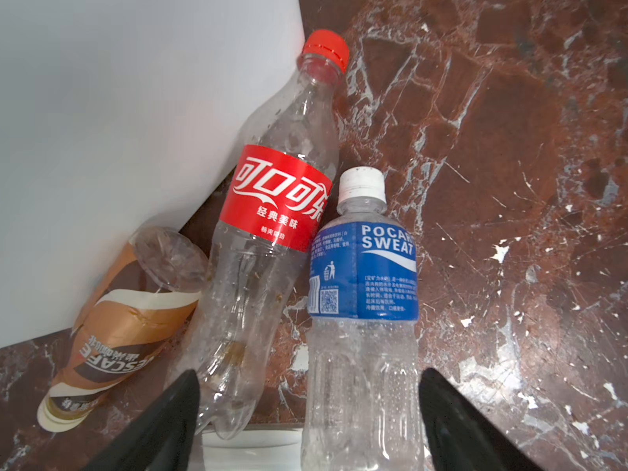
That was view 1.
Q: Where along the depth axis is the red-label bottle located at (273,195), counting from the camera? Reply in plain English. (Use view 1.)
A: 14.5 cm, roughly.
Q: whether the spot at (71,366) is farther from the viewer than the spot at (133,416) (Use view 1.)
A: Nope.
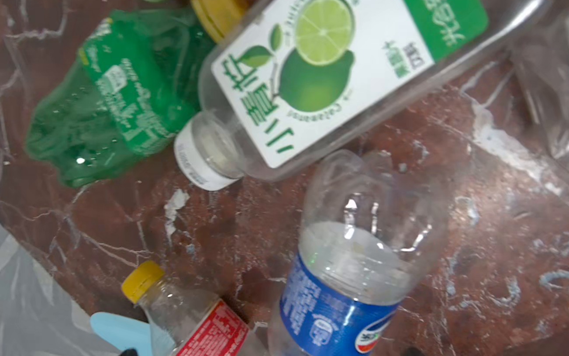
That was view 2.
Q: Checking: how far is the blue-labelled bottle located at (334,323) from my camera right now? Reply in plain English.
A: It's about 13.1 cm away.
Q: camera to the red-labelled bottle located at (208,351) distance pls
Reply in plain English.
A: Around 18.8 cm.
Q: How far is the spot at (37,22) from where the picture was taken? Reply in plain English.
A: The spot at (37,22) sits about 22.1 cm away.
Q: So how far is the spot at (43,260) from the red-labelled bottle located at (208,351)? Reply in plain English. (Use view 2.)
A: The distance is about 26.9 cm.
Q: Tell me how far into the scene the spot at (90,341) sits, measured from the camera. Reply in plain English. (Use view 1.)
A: It's about 15.8 cm away.
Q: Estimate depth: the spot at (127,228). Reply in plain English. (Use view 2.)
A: It's roughly 25.5 cm from the lens.
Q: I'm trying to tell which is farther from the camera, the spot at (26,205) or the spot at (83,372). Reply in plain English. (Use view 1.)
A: The spot at (83,372) lies farther out.
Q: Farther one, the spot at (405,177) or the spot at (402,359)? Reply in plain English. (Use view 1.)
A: That's the spot at (405,177).
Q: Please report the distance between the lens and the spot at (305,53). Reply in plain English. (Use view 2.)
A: That's 12.1 cm.
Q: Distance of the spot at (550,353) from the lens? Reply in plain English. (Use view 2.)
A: I'd estimate 16.0 cm.
